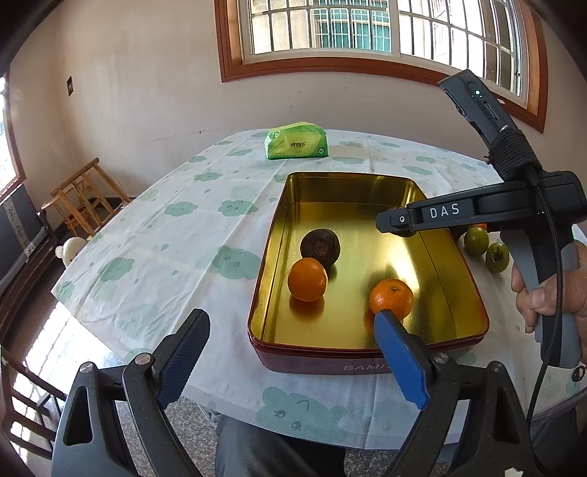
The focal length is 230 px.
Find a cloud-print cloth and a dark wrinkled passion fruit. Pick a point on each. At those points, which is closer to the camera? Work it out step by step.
Cloud-print cloth: pixel (176, 235), depth ≈ 29.0 cm
Dark wrinkled passion fruit: pixel (320, 247), depth ≈ 21.8 cm
Compare the depths: 21.8 < 29.0
Answer: dark wrinkled passion fruit
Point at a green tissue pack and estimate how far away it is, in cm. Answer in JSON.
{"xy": [296, 141], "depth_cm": 44.8}
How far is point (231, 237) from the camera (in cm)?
27.7
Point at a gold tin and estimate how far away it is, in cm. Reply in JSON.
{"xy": [473, 293], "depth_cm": 13.6}
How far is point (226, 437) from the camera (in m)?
0.17
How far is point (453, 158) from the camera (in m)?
0.51
